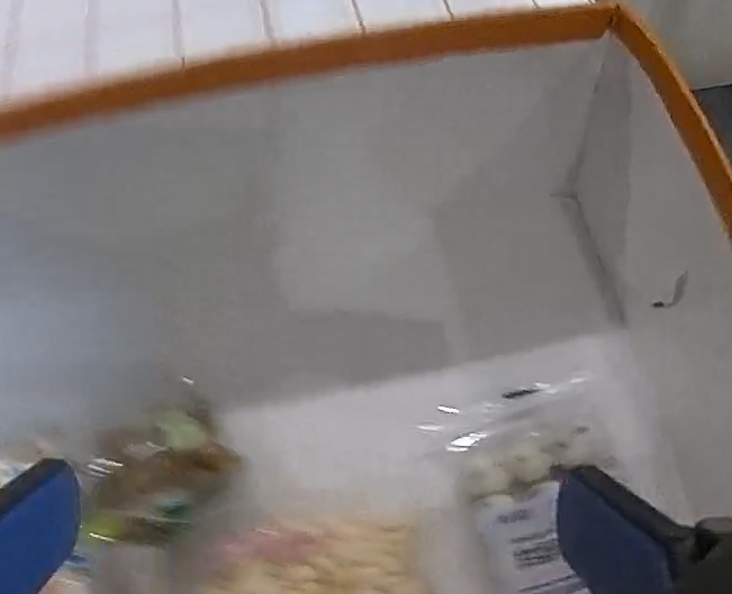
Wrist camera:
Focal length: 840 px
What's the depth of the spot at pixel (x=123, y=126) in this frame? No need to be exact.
Roughly 0.27 meters.
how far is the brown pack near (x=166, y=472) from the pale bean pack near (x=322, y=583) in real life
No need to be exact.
Roughly 0.06 meters.
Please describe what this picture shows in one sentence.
The picture shows a somewhat blurry view into a white-walled bin with an orange rim, holding several packaged items along the bottom, with blue gripper fingers visible at the lower left and lower right.
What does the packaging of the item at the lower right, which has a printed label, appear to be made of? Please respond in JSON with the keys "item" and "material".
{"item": "labelled package at the lower right", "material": "clear plastic"}
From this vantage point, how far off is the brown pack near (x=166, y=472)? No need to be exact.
Roughly 0.26 meters.
